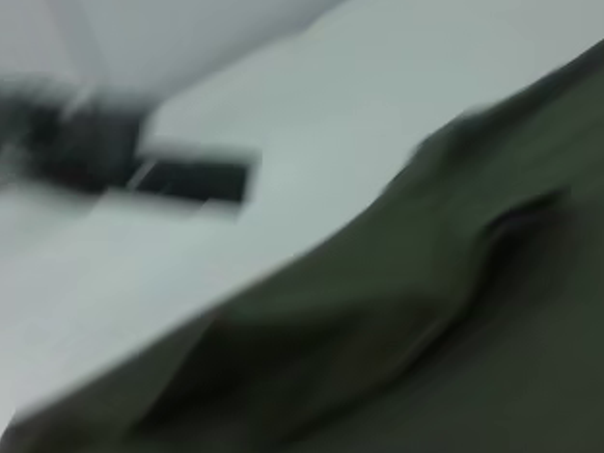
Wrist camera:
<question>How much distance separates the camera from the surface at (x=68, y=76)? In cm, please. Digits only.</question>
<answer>87.5</answer>
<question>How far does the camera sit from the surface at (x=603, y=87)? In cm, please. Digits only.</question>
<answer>62.3</answer>
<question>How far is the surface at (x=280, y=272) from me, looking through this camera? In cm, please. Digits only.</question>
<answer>56.7</answer>
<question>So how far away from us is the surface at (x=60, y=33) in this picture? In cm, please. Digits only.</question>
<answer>86.3</answer>
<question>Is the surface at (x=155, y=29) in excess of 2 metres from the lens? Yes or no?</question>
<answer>no</answer>
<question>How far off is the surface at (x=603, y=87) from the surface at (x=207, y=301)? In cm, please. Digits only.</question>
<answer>23.8</answer>
